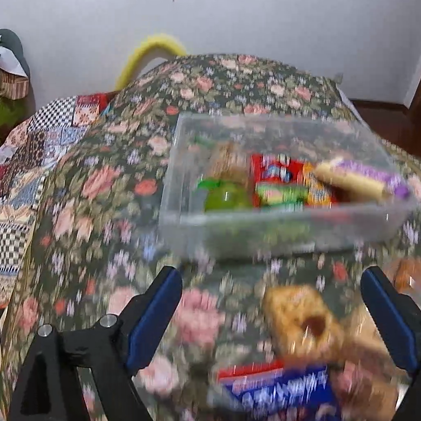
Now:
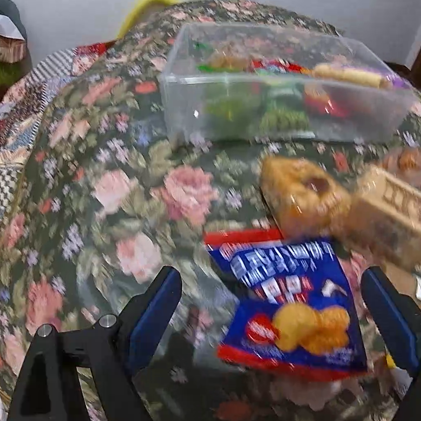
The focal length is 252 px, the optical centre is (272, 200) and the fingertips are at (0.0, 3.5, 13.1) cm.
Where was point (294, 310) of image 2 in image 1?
out of view
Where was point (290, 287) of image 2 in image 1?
[289, 417]
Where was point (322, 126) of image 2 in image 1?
[322, 230]
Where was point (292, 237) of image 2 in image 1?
[292, 367]
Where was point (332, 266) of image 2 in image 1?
[324, 393]
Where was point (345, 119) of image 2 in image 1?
[346, 223]
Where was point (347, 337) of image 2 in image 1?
out of view
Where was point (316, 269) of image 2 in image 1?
[310, 400]
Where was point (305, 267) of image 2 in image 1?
[301, 401]
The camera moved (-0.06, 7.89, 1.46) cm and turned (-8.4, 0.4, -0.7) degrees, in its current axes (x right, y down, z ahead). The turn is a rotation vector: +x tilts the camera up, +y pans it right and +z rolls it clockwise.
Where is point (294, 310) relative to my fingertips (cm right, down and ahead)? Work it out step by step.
In image 1: out of view, so can't triangulate
Estimated depth ≈ 11.2 cm
Right of the camera ≈ 1.0 cm
Down from the camera ≈ 5.2 cm
From the fingertips = (right, down, depth) - fingertips = (1.0, 5.2, 11.2) - (0.0, 3.5, 13.1) = (1.0, 1.7, -1.9) cm
Between the fingers? maybe
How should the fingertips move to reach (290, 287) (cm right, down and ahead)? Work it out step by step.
In image 1: (289, 417)
Lens distortion: too large to triangulate
Estimated depth ≈ 12.6 cm
Right of the camera ≈ 1.0 cm
Down from the camera ≈ 4.5 cm
From the fingertips = (right, down, depth) - fingertips = (1.0, 4.5, 12.6) - (0.0, 3.5, 13.1) = (1.0, 1.0, -0.5) cm
Between the fingers? yes
